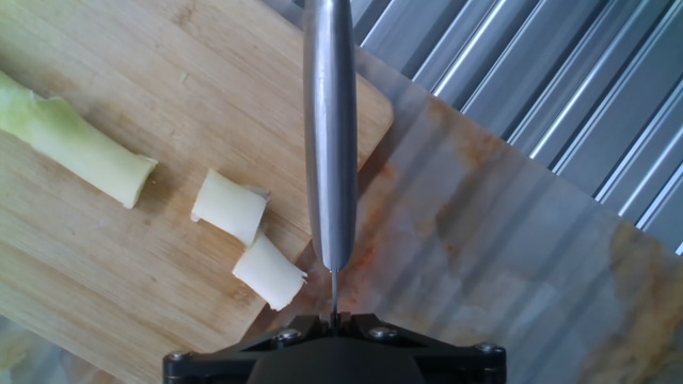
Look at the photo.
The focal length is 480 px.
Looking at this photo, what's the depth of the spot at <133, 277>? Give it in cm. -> 29.0 centimetres.
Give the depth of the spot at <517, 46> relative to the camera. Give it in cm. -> 32.0 centimetres.
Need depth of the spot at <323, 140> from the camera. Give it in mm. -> 141 millimetres.
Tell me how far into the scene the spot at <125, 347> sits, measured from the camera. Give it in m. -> 0.296 metres.
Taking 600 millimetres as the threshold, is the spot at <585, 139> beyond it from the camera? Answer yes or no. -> No.
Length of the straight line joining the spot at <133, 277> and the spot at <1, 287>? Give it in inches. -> 3.0 inches.
